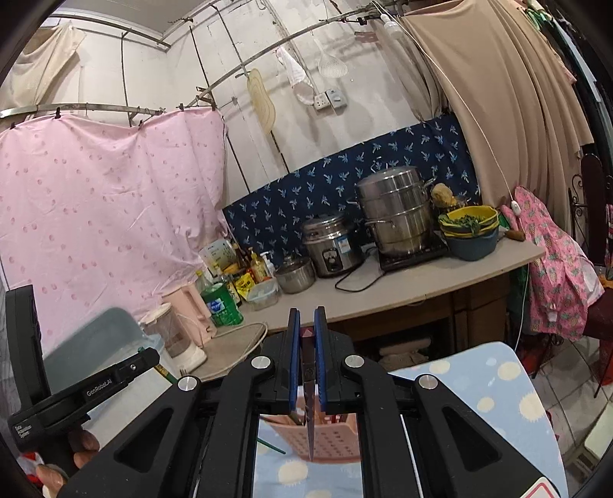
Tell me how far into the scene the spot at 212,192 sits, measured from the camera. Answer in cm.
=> 126.9 centimetres
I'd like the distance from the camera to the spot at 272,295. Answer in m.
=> 1.023 metres
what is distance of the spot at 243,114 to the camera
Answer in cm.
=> 125.0 centimetres
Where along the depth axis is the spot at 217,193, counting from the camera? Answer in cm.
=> 131.6 centimetres
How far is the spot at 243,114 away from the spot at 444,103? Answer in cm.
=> 116.5 centimetres
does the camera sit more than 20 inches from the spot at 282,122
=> yes
